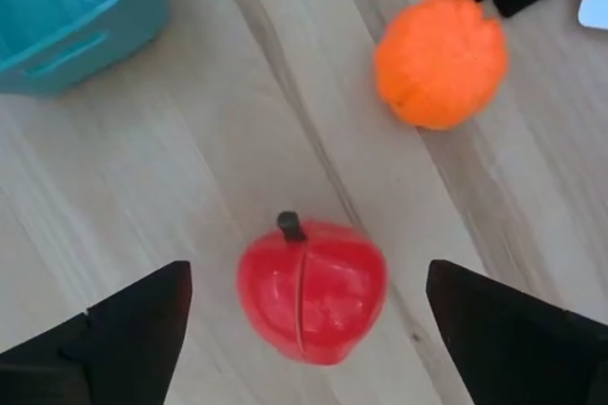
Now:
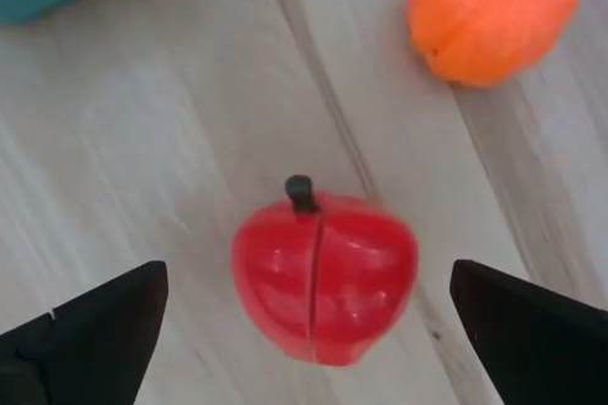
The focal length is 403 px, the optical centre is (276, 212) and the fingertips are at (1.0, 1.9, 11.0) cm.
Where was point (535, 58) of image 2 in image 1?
[480, 107]
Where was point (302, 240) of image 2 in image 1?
[293, 264]
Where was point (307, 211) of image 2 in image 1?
[296, 239]
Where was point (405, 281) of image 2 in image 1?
[377, 294]
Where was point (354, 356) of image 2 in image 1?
[340, 355]
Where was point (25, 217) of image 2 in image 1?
[65, 248]
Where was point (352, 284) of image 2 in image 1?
[334, 298]
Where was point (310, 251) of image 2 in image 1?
[298, 274]
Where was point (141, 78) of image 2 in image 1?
[157, 131]
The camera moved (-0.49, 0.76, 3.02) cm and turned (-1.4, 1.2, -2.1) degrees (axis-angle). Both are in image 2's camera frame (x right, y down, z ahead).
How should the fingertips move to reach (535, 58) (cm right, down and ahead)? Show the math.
Same point in image 1: (480, 107)
Lens distortion: small
Without the rotation = (480, 107) rotated by (1.4, -1.2, 2.1) degrees = (475, 105)
Disparity in x = 475 − 535 = -60 px
Pixels from centre = 475 − 276 = 199 px
Depth = (focal length × move right − pixels from centre × move ahead) / disparity = (403 × (-0.49) − 199 × 3.02) / (-60) = (-197.47 − 600.98) / (-60) = -798.45 / (-60) = 13.3 cm
Right of the camera ≈ 8.7 cm
Down from the camera ≈ -5.1 cm
From the fingertips = (right, down, depth) − fingertips = (8.7, -5.1, 13.3) − (1.0, 1.9, 11.0) = (7.7, -7.0, 2.3) cm
Between the fingers? no
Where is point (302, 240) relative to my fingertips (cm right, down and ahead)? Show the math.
Same point in image 1: (293, 264)
Lens distortion: small
Without the rotation = (293, 264) rotated by (1.4, -1.2, 2.1) degrees = (283, 254)
Disparity in x = 283 − 302 = -19 px
Pixels from centre = 283 − 276 = 7 px
Depth = (focal length × move right − pixels from centre × move ahead) / disparity = (403 × (-0.49) − 7 × 3.02) / (-19) = (-197.47 − 21.14) / (-19) = -218.61 / (-19) = 11.5 cm
Right of the camera = (x − centre x) × depth / focal length = (302 − 276) × 11.5 / 403 = 0.7 cm
Down from the camera = (y − centre y) × depth / focal length = (240 − 212) × 11.5 / 403 = 0.8 cm
From the fingertips = (right, down, depth) − fingertips = (0.7, 0.8, 11.5) − (1.0, 1.9, 11.0) = (-0.3, -1.1, 0.5) cm
Between the fingers? maybe
